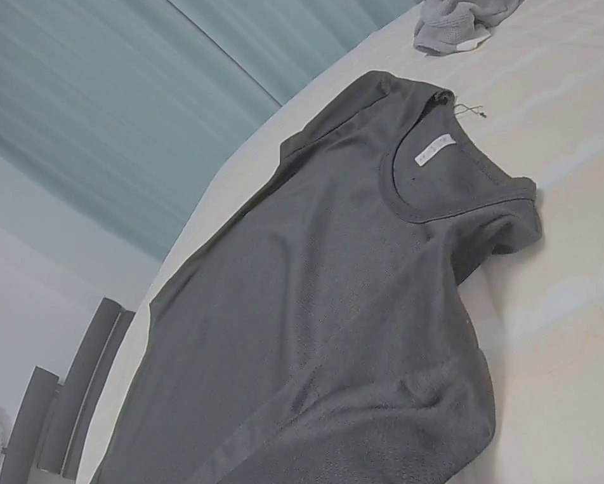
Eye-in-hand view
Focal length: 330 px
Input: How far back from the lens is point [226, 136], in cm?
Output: 189.4
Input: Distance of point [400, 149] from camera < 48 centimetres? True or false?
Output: True
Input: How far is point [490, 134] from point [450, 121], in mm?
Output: 49
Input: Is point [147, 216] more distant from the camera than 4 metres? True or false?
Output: False
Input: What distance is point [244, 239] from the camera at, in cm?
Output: 41.2
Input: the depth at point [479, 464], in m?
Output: 0.080
